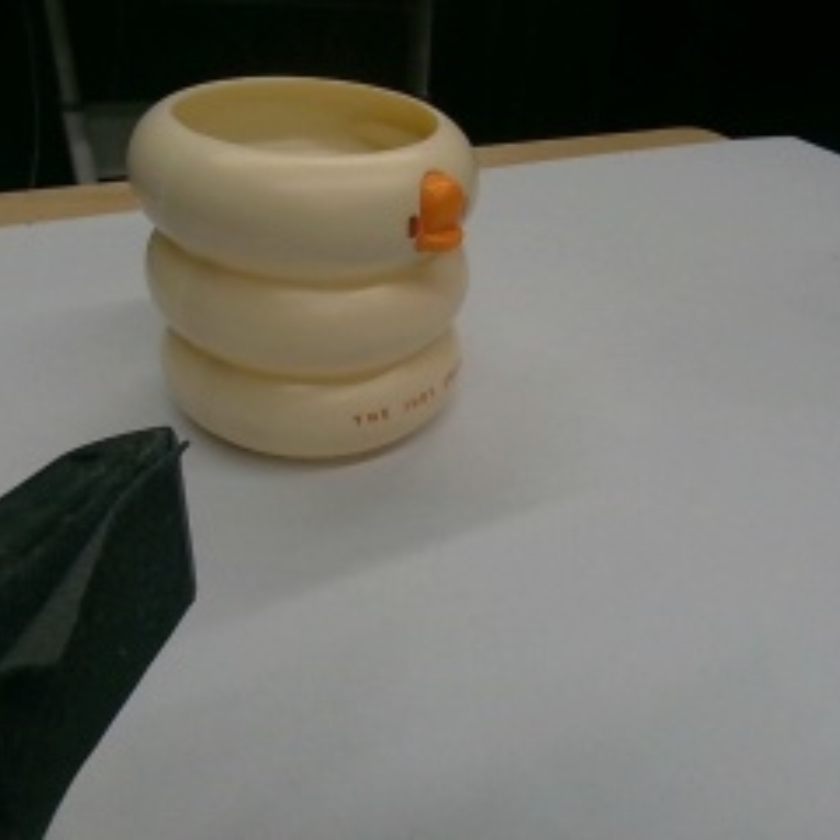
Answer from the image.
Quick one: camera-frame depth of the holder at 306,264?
From the lens, the holder at 306,264 is about 8.1 in away.
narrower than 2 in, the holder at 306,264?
no
